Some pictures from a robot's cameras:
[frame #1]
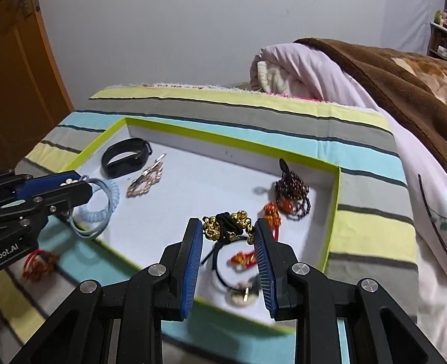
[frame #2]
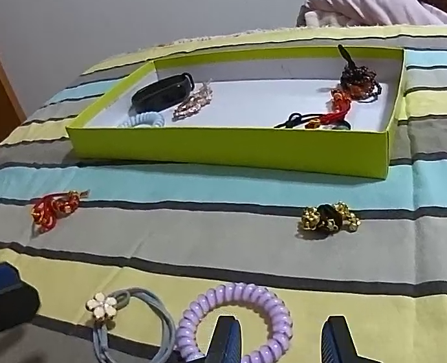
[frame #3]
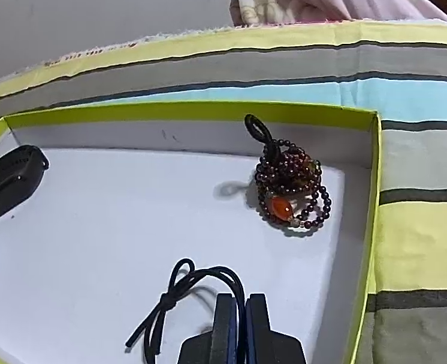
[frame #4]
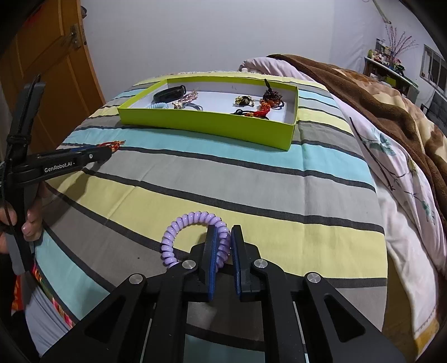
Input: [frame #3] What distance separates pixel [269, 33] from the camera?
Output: Approx. 304 mm
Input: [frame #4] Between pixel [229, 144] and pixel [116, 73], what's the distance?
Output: Approx. 1392 mm
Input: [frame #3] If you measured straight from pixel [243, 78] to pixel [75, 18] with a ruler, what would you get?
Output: Approx. 1105 mm
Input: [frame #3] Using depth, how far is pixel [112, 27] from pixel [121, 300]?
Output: Approx. 1219 mm
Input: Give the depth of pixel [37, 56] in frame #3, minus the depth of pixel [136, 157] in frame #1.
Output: 897 mm
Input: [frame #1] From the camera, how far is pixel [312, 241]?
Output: Approx. 185 mm
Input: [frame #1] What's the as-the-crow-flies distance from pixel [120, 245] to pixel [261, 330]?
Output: Approx. 143 mm
